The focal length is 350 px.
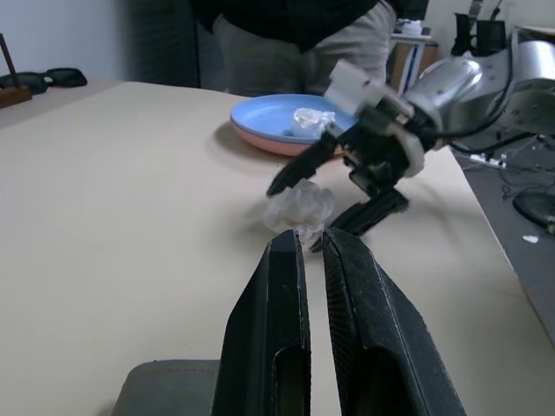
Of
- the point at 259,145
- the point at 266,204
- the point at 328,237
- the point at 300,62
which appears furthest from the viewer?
the point at 300,62

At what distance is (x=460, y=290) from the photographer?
25.7 cm

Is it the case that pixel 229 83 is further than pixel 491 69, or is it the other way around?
pixel 229 83

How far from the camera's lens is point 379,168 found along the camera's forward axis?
27.6 cm

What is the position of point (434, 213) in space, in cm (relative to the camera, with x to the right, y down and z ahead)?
(15.6, 0.5, 34.3)

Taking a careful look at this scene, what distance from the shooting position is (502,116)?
28.0cm

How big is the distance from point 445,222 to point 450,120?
3.91 inches

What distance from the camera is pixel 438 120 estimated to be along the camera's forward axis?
0.274 m

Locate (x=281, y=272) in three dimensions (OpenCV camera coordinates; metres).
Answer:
(0.001, 0.014, 0.074)

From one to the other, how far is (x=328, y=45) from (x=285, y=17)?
109 mm

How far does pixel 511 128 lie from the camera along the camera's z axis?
28.6 cm

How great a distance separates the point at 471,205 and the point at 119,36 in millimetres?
1008

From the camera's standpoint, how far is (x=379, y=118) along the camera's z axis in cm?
25.8

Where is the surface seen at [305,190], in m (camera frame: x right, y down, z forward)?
(0.024, -0.014, 0.288)

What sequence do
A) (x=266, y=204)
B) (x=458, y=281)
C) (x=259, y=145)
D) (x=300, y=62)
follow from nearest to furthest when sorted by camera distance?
(x=458, y=281), (x=266, y=204), (x=259, y=145), (x=300, y=62)

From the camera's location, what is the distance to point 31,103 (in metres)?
0.582

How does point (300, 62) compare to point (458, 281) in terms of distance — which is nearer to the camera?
point (458, 281)

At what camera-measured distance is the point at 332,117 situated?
0.507 metres

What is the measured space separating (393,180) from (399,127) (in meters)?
0.043

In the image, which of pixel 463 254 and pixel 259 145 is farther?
pixel 259 145

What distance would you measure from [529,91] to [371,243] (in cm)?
16.9

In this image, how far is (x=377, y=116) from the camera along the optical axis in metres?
0.258

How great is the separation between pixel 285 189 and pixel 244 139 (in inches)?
7.54
